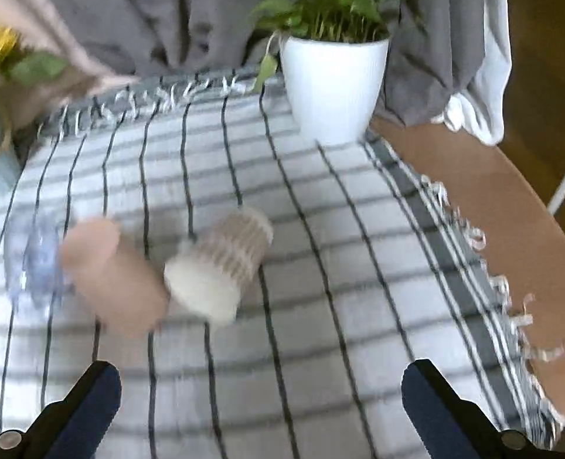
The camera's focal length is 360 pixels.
**Question:** From the camera, how far is the spot at pixel 443,146, in inches? Format: JSON
**Answer:** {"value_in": 19.5}

**Question:** From the camera, how far is the spot at pixel 479,167, in inches? Format: JSON
**Answer:** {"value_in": 18.3}

**Question:** From the camera, how far is the spot at pixel 218,407, in inches? Format: JSON
**Answer:** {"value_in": 10.5}

**Question:** From the camera, how far is the spot at pixel 172,452, in inches? Format: JSON
**Answer:** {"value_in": 9.4}

